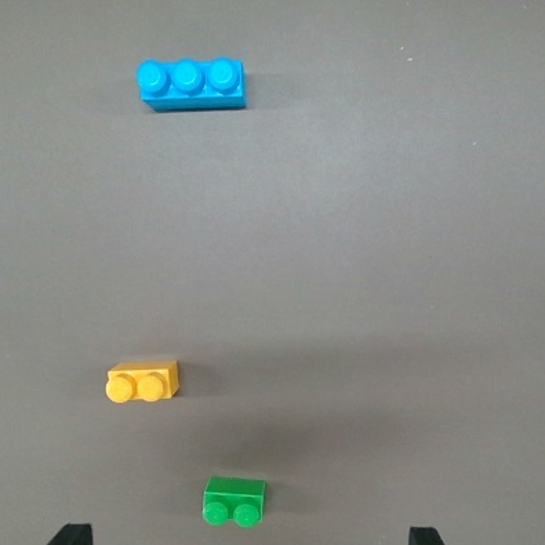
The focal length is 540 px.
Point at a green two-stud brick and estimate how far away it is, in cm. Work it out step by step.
Pixel: (235, 501)
Opposite edges: (203, 499), (263, 504)
Apparent size = √((263 − 203)² + (504 − 499)²) = 60 px
Actual size ≈ 6.4 cm
Depth = focal length × actual size / apparent size = 540 × 6.4 / 60 = 57.6 cm
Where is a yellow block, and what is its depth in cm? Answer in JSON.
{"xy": [142, 382], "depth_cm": 52.2}
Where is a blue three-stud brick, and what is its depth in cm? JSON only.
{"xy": [193, 83], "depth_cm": 47.9}
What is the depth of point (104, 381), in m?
0.577
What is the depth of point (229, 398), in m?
0.578
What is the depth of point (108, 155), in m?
0.534
